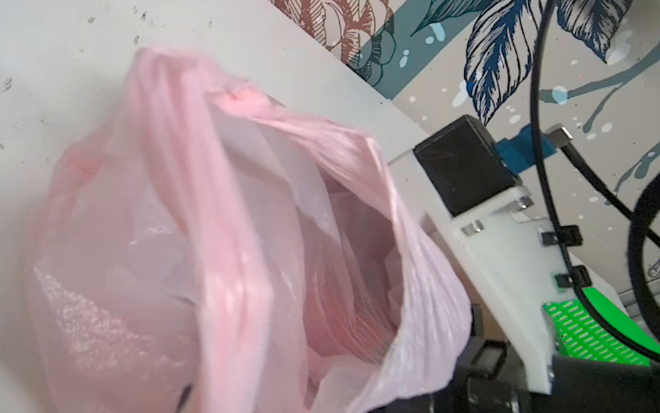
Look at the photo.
The surface at (68, 70) lies at roughly 29 centimeters from the camera.
The surface at (646, 162) lies at roughly 83 centimeters from the camera.
The surface at (408, 39) lies at roughly 68 centimeters from the camera.
